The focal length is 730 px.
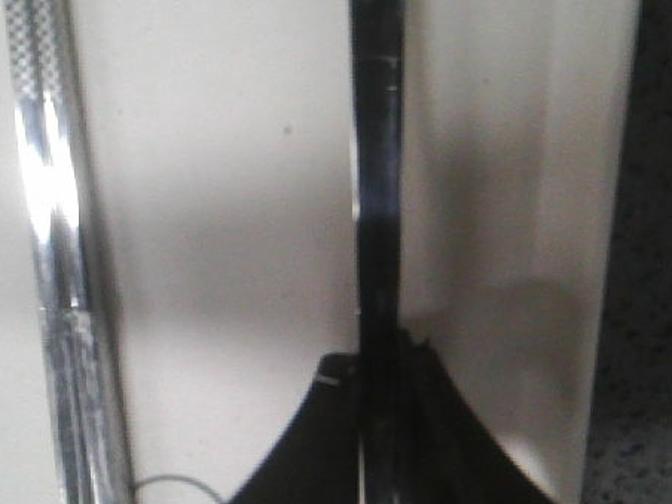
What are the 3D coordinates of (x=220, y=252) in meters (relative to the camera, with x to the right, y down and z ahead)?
(-0.020, 0.000, 0.125)

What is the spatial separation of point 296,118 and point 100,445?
7.3cm

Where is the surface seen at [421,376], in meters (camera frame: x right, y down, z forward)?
(0.012, 0.017, 0.103)

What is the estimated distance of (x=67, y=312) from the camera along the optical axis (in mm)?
131

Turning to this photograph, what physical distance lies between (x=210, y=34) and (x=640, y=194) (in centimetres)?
7.3

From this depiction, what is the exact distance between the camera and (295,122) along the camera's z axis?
0.12 metres

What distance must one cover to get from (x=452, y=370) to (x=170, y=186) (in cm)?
5.8

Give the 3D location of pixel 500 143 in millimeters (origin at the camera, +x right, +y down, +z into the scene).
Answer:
(26, -17, 114)

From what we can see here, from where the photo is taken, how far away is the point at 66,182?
0.12m

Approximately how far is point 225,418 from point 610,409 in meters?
0.07

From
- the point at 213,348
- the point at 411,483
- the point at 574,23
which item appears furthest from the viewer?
the point at 213,348

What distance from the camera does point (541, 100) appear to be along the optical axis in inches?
4.34

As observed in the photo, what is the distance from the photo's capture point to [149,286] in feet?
0.42

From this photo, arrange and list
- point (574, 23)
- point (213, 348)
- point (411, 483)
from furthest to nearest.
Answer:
point (213, 348)
point (574, 23)
point (411, 483)

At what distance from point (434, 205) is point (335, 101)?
0.02 m

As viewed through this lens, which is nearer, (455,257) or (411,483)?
(411,483)

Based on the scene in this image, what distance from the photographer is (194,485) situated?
5.66 inches

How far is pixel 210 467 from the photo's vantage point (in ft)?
0.47

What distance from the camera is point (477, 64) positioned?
4.32 inches

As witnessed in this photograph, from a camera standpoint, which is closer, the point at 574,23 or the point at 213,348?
the point at 574,23

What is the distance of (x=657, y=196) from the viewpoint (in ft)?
0.38

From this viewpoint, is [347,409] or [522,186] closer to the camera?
[347,409]
